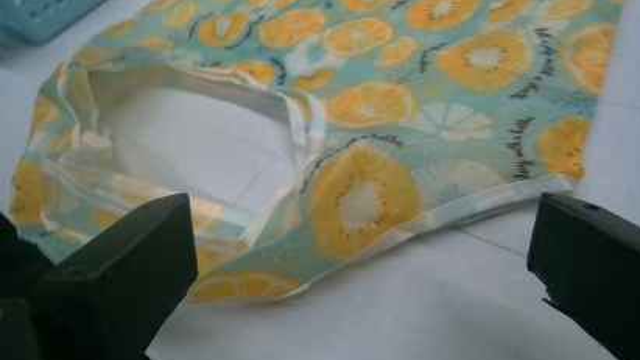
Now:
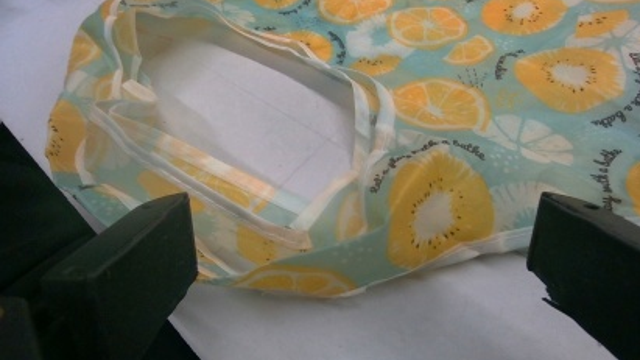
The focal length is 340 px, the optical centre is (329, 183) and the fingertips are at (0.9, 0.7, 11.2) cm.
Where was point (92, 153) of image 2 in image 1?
[49, 202]
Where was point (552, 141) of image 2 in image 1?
[473, 119]
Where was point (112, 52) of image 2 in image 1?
[68, 109]
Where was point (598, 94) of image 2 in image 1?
[510, 70]
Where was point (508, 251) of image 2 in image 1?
[439, 227]
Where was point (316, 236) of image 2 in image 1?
[258, 242]
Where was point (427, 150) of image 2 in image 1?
[348, 147]
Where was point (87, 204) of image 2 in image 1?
[47, 249]
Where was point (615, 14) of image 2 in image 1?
out of view
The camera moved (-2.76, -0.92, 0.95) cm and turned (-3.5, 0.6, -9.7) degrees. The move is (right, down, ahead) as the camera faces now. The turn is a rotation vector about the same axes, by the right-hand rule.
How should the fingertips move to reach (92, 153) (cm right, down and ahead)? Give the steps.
Match in image 1: (49, 202)
Lens distortion: small
Corrected for the turn = (49, 202) rotated by (3.5, -0.6, 9.7) degrees = (45, 133)
Parallax in x = 45 − 92 = -47 px
Pixels from centre = 45 − 329 = -284 px
Depth = (focal length × move right − pixels from centre × move ahead) / parallax = (340 × (-2.76) − (-284) × 0.95) / (-47) = (-938.4 − (-269.8)) / (-47) = -668.6 / (-47) = 14.2 cm
Right of the camera = (x − centre x) × depth / focal length = (92 − 329) × 14.2 / 340 = -9.9 cm
Down from the camera = (y − centre y) × depth / focal length = (153 − 183) × 14.2 / 340 = -1.3 cm
From the fingertips = (right, down, depth) − fingertips = (-9.9, -1.3, 14.2) − (0.9, 0.7, 11.2) = (-10.8, -2.0, 3.0) cm
Is that point where the fingertips would close? no
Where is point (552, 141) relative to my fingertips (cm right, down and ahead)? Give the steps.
Match in image 1: (473, 119)
Lens distortion: small
Corrected for the turn = (473, 119) rotated by (3.5, -0.6, 9.7) degrees = (481, 123)
Parallax in x = 481 − 552 = -71 px
Pixels from centre = 481 − 329 = 152 px
Depth = (focal length × move right − pixels from centre × move ahead) / parallax = (340 × (-2.76) − 152 × 0.95) / (-71) = (-938.4 − 144.4) / (-71) = -1082.8 / (-71) = 15.3 cm
Right of the camera = (x − centre x) × depth / focal length = (552 − 329) × 15.3 / 340 = 10.0 cm
Down from the camera = (y − centre y) × depth / focal length = (141 − 183) × 15.3 / 340 = -1.9 cm
From the fingertips = (right, down, depth) − fingertips = (10.0, -1.9, 15.3) − (0.9, 0.7, 11.2) = (9.1, -2.6, 4.1) cm
Is that point where the fingertips would close? no
